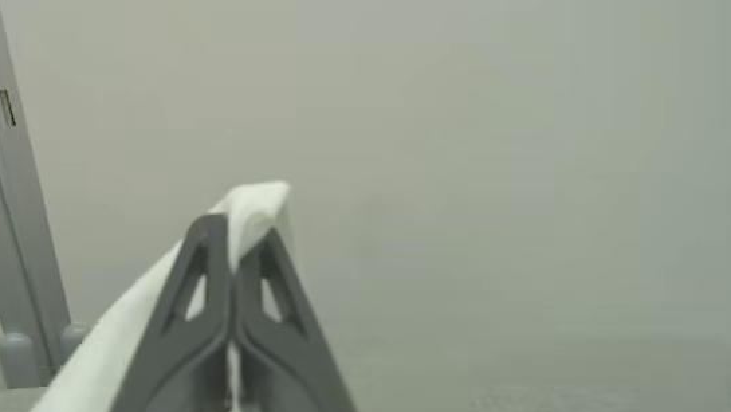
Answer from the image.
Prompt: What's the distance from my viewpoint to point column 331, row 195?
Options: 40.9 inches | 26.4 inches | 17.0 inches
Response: 26.4 inches

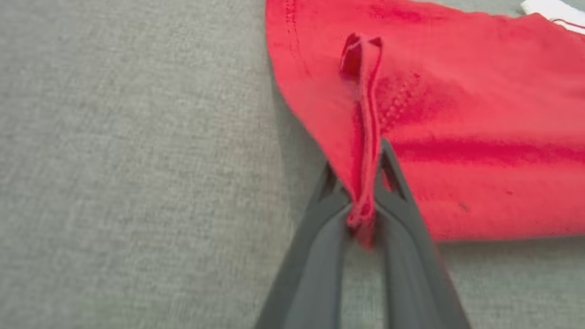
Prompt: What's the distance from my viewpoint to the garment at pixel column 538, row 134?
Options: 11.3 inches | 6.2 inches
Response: 6.2 inches

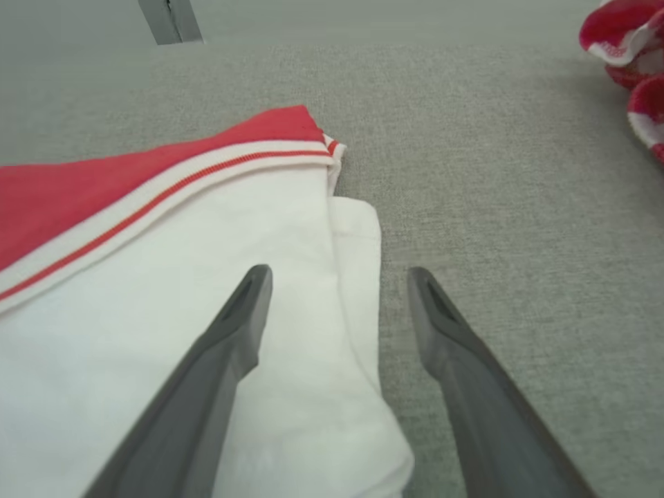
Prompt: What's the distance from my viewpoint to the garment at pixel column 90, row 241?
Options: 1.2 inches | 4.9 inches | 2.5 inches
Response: 4.9 inches

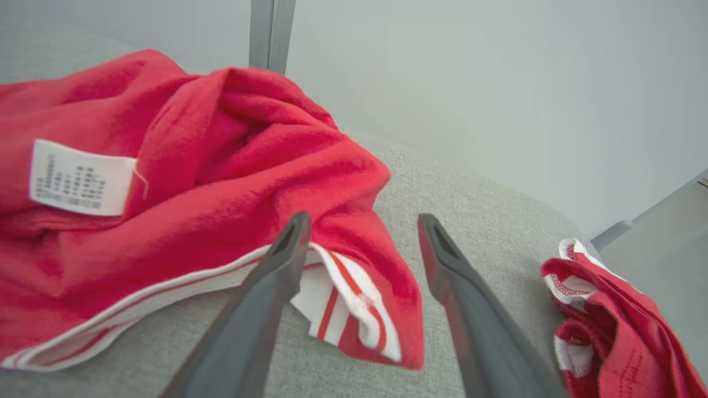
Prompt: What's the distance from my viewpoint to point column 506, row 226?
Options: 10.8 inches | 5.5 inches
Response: 10.8 inches

